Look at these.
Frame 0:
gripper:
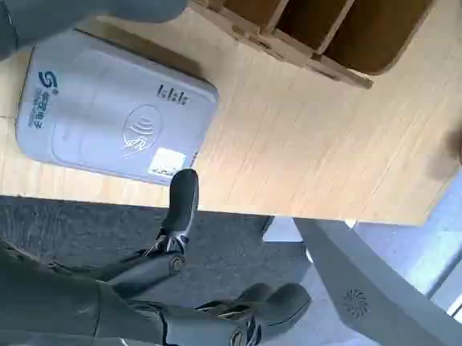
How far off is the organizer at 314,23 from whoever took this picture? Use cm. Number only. 17.6
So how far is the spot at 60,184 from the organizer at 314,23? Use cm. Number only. 20.7
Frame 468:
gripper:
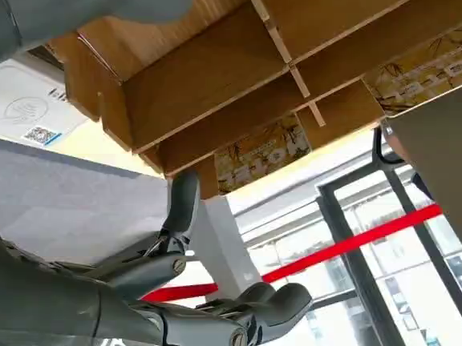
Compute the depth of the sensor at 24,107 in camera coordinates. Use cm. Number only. 26.0
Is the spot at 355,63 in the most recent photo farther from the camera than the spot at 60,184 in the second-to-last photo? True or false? false
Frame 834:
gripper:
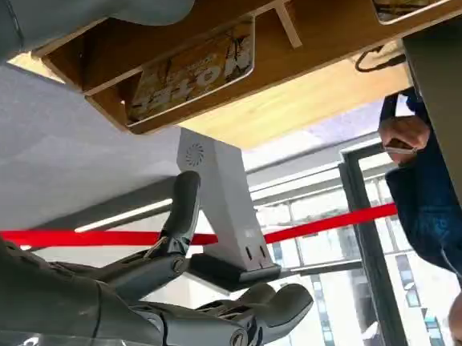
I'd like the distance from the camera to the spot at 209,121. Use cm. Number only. 54.4
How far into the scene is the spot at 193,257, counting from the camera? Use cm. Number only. 137.0
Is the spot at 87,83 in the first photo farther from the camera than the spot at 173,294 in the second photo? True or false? false
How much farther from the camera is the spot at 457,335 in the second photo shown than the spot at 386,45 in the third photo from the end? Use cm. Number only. 293.2
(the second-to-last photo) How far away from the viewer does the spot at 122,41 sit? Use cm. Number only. 21.1
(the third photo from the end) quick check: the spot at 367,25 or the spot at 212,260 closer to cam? spot at 367,25
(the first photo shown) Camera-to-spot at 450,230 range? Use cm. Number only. 291.9
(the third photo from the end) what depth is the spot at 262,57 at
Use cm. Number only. 30.1
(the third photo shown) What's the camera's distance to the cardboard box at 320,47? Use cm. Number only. 15.2
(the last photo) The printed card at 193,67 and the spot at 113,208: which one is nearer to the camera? printed card at 193,67
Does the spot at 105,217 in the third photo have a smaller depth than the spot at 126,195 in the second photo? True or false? false
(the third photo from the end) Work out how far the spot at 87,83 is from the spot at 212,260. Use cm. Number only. 151.0
